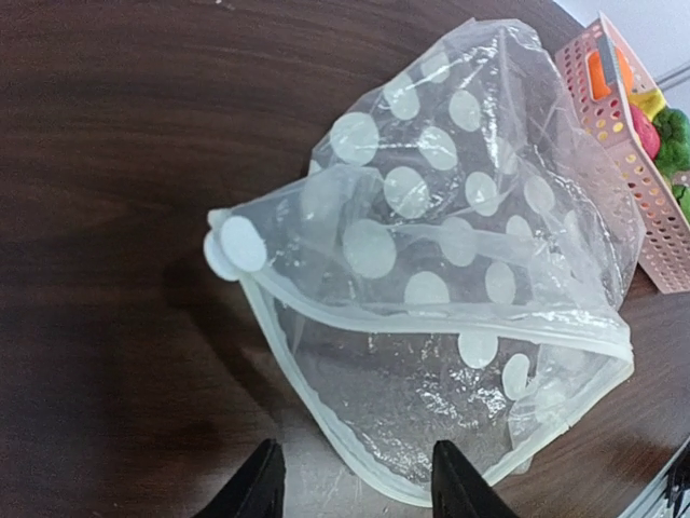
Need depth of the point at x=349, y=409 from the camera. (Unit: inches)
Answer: 6.2 in
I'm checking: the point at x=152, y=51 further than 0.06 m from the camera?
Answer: yep
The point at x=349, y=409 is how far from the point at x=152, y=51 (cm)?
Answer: 20.4 cm
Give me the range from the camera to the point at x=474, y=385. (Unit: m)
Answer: 0.191 m
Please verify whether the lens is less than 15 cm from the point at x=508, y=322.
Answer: yep
